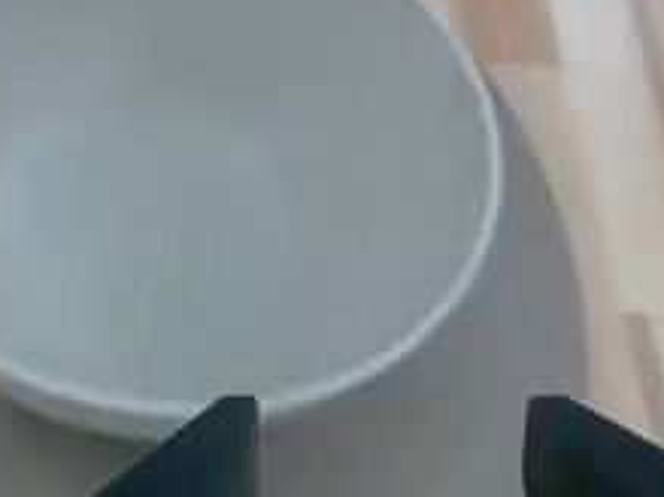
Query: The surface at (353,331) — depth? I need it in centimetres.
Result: 25.2 cm
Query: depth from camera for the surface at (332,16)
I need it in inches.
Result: 10.6 in
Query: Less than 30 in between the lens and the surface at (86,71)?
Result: yes
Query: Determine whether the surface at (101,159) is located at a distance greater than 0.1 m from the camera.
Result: yes
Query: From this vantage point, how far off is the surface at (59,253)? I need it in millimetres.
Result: 270 mm
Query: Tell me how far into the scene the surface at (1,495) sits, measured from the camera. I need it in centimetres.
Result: 23.8 cm
